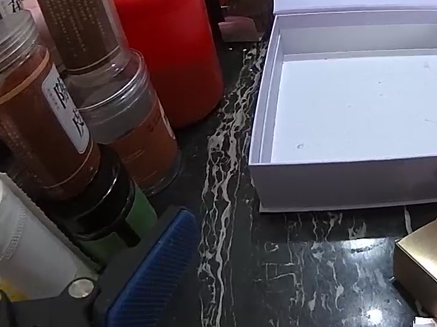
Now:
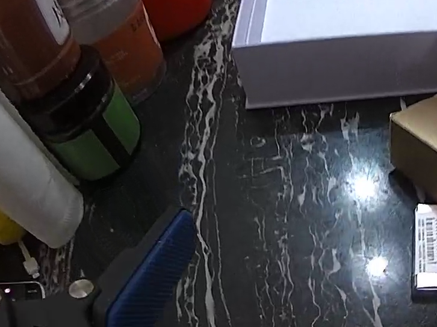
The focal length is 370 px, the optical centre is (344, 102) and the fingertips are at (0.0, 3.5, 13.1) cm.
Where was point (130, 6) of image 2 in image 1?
[147, 108]
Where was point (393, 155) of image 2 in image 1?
[395, 269]
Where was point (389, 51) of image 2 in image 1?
[396, 171]
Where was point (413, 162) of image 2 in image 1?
[413, 280]
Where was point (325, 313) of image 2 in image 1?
out of view
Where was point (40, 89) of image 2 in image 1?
[65, 192]
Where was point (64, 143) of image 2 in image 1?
[89, 241]
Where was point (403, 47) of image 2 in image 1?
[409, 168]
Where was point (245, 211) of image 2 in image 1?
[261, 314]
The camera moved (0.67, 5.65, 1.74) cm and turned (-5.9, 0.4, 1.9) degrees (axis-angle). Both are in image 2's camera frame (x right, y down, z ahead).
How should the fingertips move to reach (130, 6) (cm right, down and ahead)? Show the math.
Same point in image 1: (147, 108)
Lens distortion: too large to triangulate
Depth by eye ~ 24.4 cm
Right of the camera ~ -16.5 cm
Down from the camera ~ -7.4 cm
From the fingertips = (right, down, depth) - fingertips = (-16.5, -7.4, 24.4) - (0.0, 3.5, 13.1) = (-16.5, -10.9, 11.3) cm
If I closed now, would that point be between the fingertips? no
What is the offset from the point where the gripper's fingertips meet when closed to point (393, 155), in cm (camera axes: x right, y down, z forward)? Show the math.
Same point in image 1: (395, 269)
Lens distortion: too large to triangulate
Depth by eye ~ 22.4 cm
Right of the camera = (x - centre x) * depth / focal length = (393 - 344) * 22.4 / 370 = 3.0 cm
Down from the camera = (y - centre y) * depth / focal length = (155 - 102) * 22.4 / 370 = 3.2 cm
From the fingertips = (right, down, depth) - fingertips = (3.0, 3.2, 22.4) - (0.0, 3.5, 13.1) = (3.0, -0.3, 9.3) cm
If I closed now, would that point be between the fingertips? no
